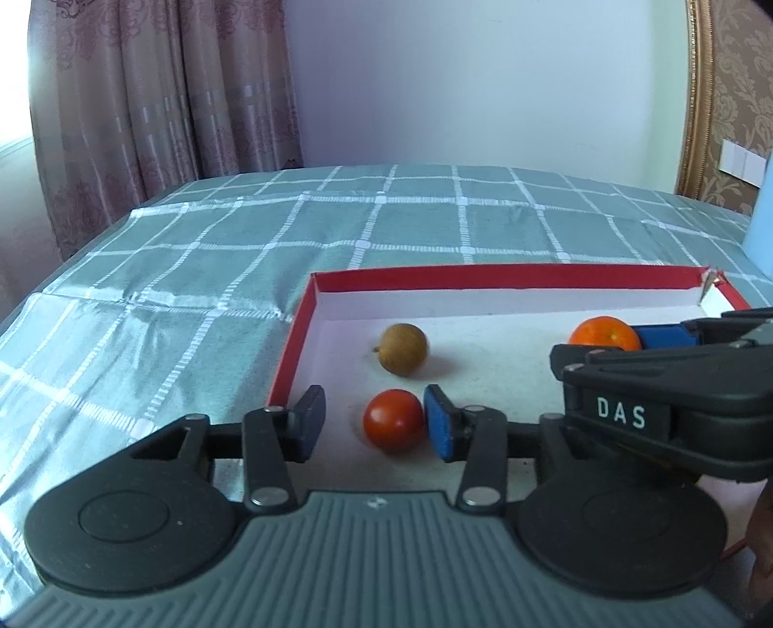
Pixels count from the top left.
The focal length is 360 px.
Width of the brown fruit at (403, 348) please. Around 1 inch
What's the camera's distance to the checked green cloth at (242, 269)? Around 11 inches
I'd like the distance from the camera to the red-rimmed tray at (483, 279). Around 8 inches
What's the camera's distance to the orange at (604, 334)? Around 6 inches
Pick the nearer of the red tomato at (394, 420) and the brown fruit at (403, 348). The red tomato
